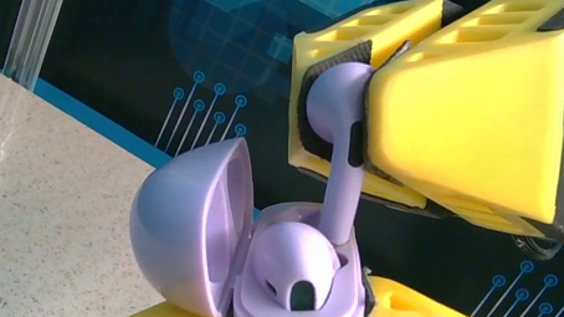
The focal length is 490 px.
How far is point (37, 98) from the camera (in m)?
0.708
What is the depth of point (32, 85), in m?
0.776
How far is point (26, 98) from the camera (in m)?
0.693
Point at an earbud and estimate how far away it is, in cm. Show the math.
Pixel: (296, 264)
Endpoints: (263, 231), (327, 295)
Size in pixels = sqrt((327 - 263)^2 + (295 - 231)^2) = 91 px
Physical size: about 1.4 cm
Distance from the camera = focal length * physical size / size in pixels = 490 * 1.4 / 91 = 7.5 cm
